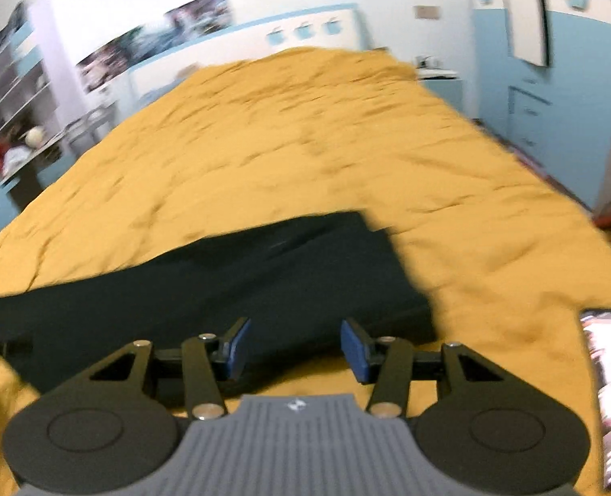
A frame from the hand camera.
20 inches: is pixel x=263, y=62 farther than that from the camera? Return a boolean.
=> True
How far away from the viewer does pixel x=468, y=49 sit?
=> ~58.4 inches.
Let me know the depth of the bedspread at x=302, y=143. If it isn't there, say 'N/A'.
=> ~22.8 inches.
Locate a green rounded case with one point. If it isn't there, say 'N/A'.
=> N/A
